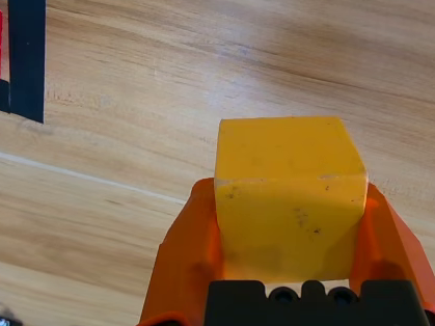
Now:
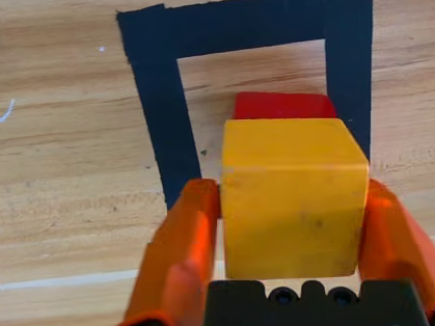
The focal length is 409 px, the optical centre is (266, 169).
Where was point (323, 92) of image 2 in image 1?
[4, 10]
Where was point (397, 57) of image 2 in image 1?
[66, 3]
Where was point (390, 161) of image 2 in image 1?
[61, 94]
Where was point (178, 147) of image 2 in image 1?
out of view
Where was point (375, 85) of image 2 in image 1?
[48, 21]
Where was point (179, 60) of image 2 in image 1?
out of view
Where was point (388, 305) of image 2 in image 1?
on the gripper
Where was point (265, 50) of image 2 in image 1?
out of view
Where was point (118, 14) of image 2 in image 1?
out of view
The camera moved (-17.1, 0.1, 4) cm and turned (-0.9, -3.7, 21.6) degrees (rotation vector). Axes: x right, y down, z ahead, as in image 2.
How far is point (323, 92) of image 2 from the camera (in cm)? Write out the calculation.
Same point in image 1: (4, 10)
Lens distortion: small
With the camera's turn undone = (4, 10) rotated by (0.9, 3.7, -21.6) degrees = (-1, 109)
Shift in x = -1 - 323 = -324 px
Pixels from centre = -1 - 266 = -267 px
Depth = (focal length * move right - pixels from centre * move ahead) / shift = (409 * (-17.1) - (-267) * 4) / (-324) = (-6993.9 - (-1068)) / (-324) = -5925.9 / (-324) = 18.3 cm
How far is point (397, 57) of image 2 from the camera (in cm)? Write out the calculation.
Same point in image 1: (66, 3)
Lens distortion: small
With the camera's turn undone = (66, 3) rotated by (0.9, 3.7, -21.6) degrees = (50, 80)
Shift in x = 50 - 397 = -347 px
Pixels from centre = 50 - 266 = -216 px
Depth = (focal length * move right - pixels from centre * move ahead) / shift = (409 * (-17.1) - (-216) * 4) / (-347) = (-6993.9 - (-864)) / (-347) = -6129.9 / (-347) = 17.7 cm
